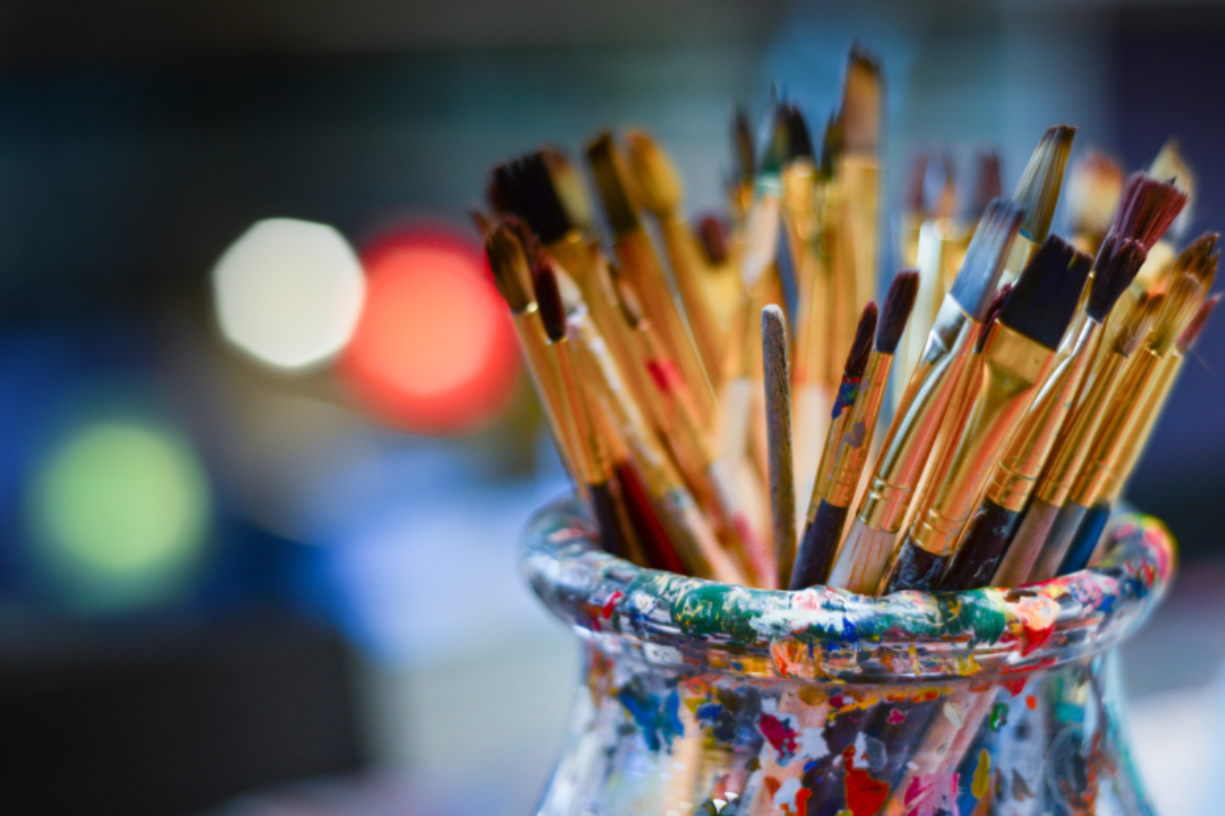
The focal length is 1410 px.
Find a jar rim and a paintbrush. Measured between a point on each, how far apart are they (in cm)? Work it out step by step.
Jar rim: pixel (845, 614), depth ≈ 19.6 cm
Paintbrush: pixel (925, 404), depth ≈ 20.8 cm
Gap across the image ≈ 3.2 cm
Depth gap = 20.8 - 19.6 = 1.2 cm
Total distance = sqrt(gap across the image^2 + depth gap^2) = sqrt(3.2^2 + 1.2^2) = 3.4 cm
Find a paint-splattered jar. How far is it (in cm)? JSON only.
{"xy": [842, 736], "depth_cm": 20.3}
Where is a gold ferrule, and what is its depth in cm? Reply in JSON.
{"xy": [917, 420], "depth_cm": 20.8}
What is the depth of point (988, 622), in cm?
19.7
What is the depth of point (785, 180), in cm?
26.4
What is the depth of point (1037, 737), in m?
0.212
